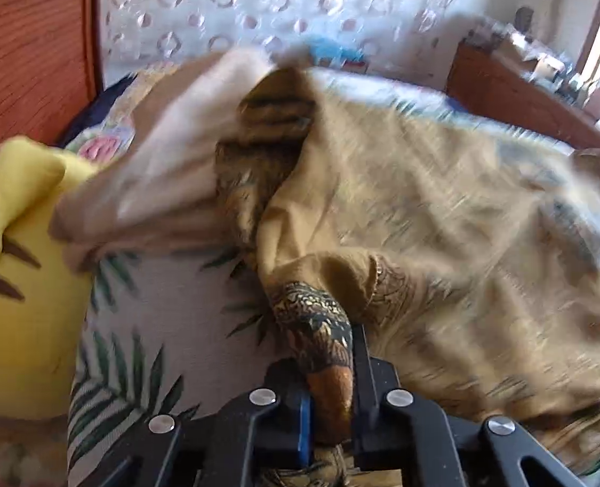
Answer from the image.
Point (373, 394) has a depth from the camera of 7.8 centimeters.
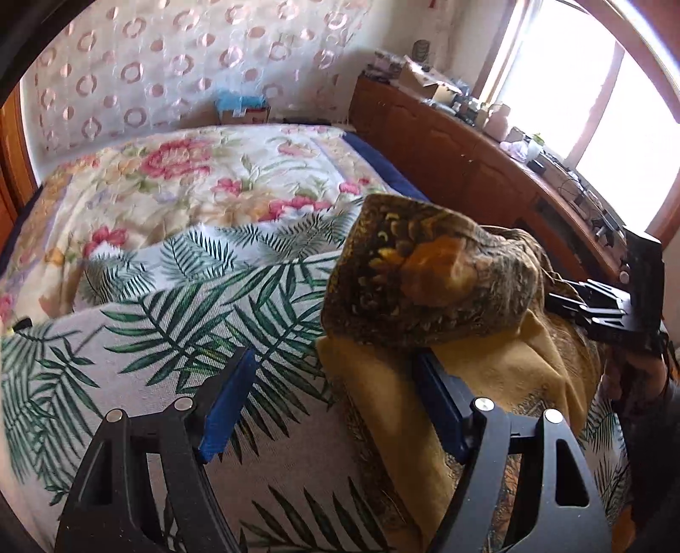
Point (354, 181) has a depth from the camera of 81.2 centimeters.
